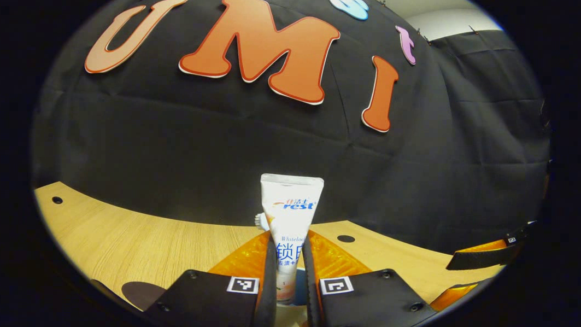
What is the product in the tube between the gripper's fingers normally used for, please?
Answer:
It is normally used for brushing and cleaning teeth.
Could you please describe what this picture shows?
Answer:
A gripper's two fingers are at a white toothpaste tube above a light wooden table, with a black cloth backdrop carrying large letters behind it.
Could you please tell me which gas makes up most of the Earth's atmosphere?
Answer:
Nitrogen makes up most of the Earth's atmosphere.
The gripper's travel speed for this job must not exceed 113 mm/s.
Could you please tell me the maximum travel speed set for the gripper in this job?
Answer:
The maximum travel speed is 113 mm/s.
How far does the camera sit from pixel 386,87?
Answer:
55.3 centimeters.
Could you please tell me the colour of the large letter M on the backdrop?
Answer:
Orange
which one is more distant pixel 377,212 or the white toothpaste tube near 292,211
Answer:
Pixel 377,212.
